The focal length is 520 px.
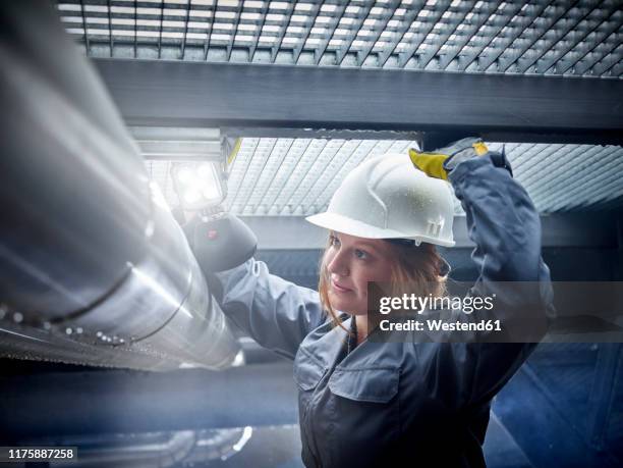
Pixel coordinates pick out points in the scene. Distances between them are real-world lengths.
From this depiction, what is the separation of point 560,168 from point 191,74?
1.16m

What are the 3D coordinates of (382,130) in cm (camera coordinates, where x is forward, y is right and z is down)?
(98, 13, -19)

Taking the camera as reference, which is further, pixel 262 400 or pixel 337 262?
pixel 262 400

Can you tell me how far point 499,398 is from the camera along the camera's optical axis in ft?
9.97

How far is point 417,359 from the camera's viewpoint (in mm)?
1079

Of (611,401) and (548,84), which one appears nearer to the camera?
(548,84)

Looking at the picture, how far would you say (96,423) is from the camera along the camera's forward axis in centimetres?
273

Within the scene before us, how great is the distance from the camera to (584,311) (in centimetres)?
231

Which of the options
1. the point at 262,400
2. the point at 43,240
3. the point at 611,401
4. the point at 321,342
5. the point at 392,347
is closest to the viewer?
the point at 43,240

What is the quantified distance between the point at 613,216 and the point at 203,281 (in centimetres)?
166

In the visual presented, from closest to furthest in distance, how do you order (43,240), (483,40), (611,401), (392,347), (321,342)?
(43,240)
(483,40)
(392,347)
(321,342)
(611,401)

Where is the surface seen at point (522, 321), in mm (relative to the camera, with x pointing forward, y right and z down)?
(875, 354, 147)

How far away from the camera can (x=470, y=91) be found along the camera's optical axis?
1.01m

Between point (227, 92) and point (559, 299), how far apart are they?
1969 mm

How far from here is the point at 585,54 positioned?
1.02 metres

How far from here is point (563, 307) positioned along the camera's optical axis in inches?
92.0

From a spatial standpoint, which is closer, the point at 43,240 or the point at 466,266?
the point at 43,240

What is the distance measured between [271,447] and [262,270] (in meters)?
1.78

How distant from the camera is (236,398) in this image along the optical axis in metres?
2.84

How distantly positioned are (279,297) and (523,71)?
85cm

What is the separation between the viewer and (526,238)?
869mm

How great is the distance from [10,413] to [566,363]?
3036 mm

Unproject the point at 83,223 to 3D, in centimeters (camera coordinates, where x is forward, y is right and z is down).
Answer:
(37, -16, -1)
